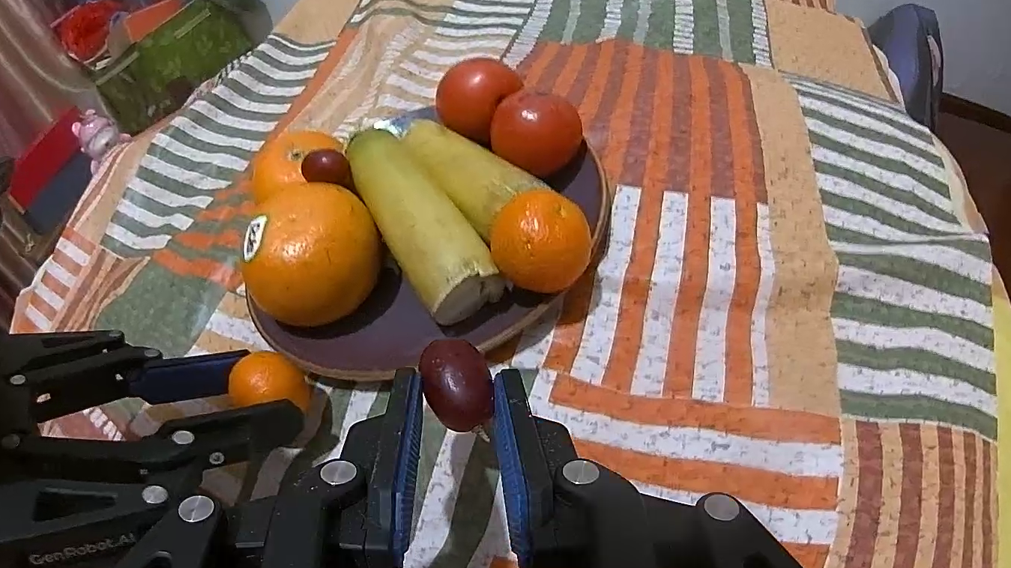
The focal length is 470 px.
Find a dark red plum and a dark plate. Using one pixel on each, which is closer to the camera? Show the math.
Dark red plum: at (456, 384), depth ≈ 11.4 cm
Dark plate: at (586, 181), depth ≈ 21.0 cm
Comparison: 11.4 < 21.0
Answer: dark red plum
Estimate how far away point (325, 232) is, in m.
0.186
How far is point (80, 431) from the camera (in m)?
0.204
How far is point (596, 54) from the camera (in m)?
0.313
